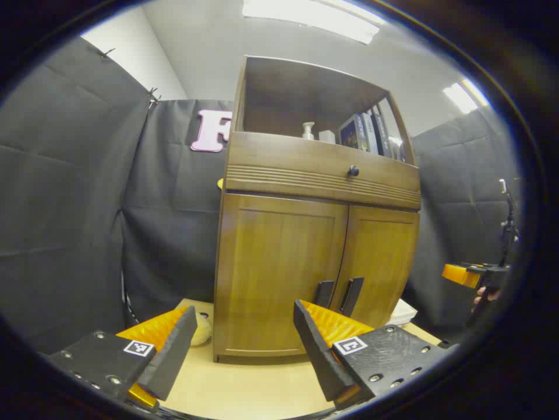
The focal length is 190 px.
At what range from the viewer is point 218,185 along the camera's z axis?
1025 millimetres

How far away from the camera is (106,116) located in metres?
0.52

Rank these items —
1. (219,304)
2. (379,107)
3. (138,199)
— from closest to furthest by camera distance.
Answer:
(219,304)
(379,107)
(138,199)

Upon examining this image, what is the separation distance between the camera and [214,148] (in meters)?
1.05

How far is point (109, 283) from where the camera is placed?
0.59 m

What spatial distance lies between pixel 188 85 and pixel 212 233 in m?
1.94

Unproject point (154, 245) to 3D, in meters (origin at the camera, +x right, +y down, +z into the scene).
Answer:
(-0.712, 0.234, 0.876)

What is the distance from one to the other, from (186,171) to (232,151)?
2.188 ft

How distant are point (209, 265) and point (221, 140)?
0.88m

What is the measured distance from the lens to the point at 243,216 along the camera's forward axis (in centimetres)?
46.2

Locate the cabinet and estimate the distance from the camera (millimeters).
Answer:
(278, 275), 470 millimeters

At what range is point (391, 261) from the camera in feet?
1.76

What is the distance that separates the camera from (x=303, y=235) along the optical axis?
1.613 feet

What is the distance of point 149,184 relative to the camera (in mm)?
894

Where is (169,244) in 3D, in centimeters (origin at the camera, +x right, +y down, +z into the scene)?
(-61.9, 22.7, 90.5)

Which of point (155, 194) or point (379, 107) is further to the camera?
point (155, 194)

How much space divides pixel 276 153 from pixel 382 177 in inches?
15.36

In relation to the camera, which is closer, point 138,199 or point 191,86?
point 138,199
